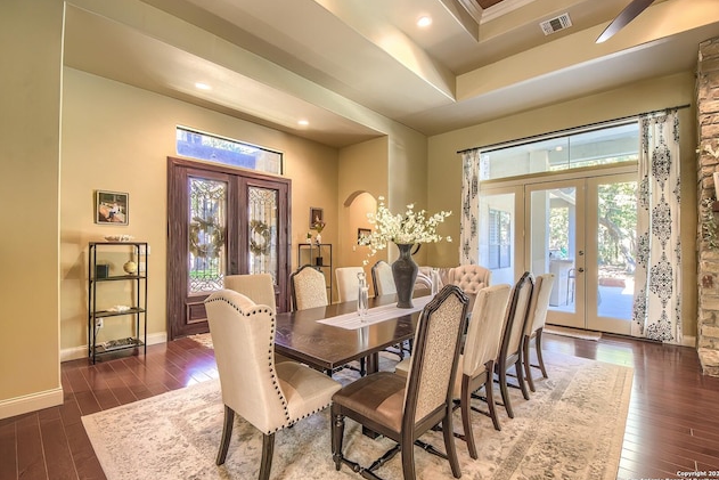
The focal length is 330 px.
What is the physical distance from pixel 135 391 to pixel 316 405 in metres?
2.09

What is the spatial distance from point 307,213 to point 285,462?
4591mm

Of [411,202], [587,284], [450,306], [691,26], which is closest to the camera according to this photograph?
[450,306]

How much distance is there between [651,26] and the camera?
11.5ft

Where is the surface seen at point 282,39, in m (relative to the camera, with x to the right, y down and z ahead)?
(-0.82, -2.11, 3.46)

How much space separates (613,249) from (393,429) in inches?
186

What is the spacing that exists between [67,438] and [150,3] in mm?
3530

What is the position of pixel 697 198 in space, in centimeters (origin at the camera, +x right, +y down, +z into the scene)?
(410, -50, 395)

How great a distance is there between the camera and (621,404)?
2.61m

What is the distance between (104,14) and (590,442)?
16.0ft

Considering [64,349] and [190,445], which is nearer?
[190,445]

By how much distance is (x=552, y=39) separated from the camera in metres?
4.05

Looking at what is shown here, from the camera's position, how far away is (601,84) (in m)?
4.46

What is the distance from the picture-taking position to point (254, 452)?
2010 mm

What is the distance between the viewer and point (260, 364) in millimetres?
1496

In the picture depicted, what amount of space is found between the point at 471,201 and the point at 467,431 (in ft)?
14.8

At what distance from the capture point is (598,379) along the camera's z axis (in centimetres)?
310

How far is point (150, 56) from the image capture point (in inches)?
131

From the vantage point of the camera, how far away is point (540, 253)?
17.5 feet

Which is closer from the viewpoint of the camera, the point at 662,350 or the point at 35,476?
the point at 35,476

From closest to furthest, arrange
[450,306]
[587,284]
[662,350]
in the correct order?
1. [450,306]
2. [662,350]
3. [587,284]

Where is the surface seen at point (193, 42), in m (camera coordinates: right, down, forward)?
(-1.64, -1.95, 3.24)
